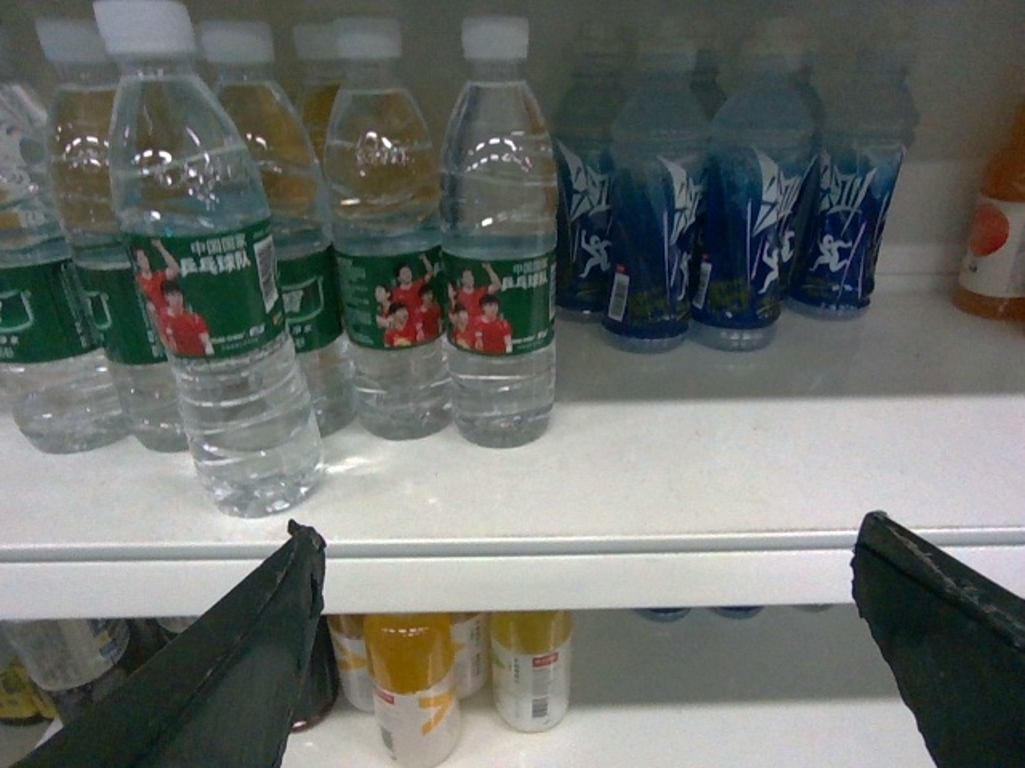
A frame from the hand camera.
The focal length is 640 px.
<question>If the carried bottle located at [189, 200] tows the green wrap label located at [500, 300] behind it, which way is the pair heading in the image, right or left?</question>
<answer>Left.</answer>
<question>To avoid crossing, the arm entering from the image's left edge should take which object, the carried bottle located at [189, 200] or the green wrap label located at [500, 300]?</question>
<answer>The carried bottle.</answer>
